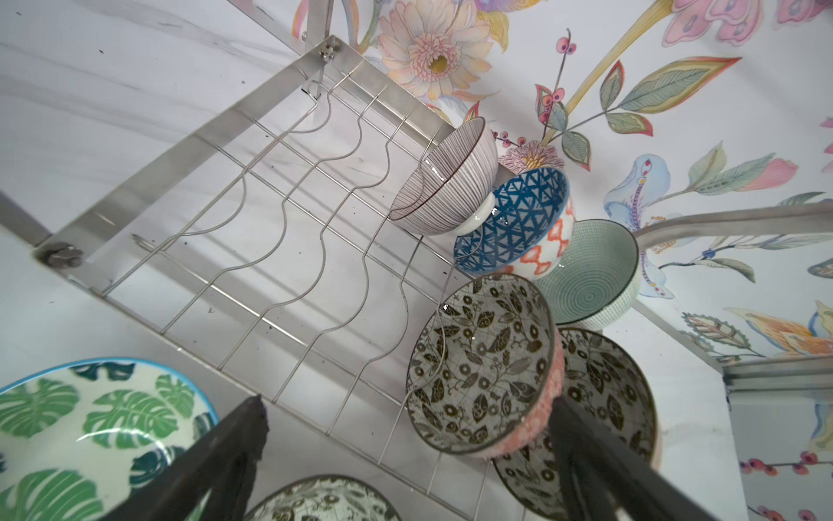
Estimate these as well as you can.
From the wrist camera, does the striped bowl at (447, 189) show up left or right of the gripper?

Confirmed: right.

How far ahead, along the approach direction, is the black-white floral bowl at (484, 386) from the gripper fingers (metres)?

Around 0.094 metres to go.

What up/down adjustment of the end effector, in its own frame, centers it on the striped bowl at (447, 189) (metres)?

Shift 0.028 metres up.

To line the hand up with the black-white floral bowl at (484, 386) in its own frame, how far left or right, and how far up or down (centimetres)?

Go 6.3 centimetres right and 10.5 centimetres down.

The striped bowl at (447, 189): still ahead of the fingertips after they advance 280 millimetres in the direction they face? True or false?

false

